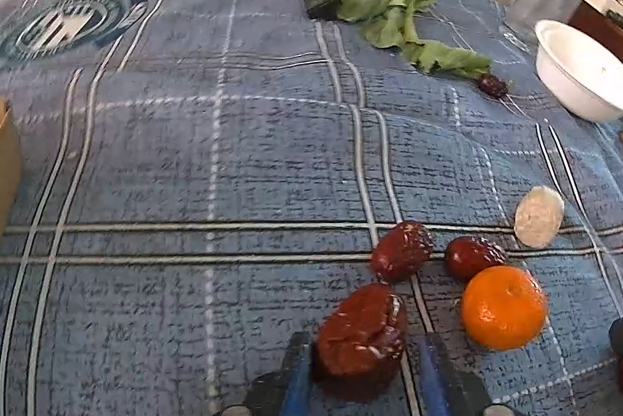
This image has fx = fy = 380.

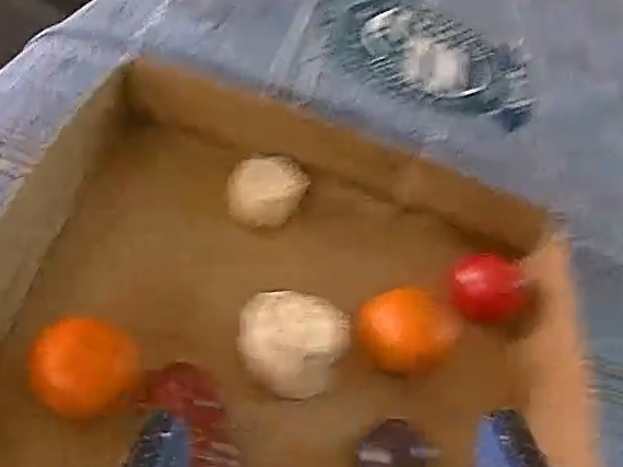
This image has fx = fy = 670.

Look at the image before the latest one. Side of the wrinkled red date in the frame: right.
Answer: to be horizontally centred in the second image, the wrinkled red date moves right.
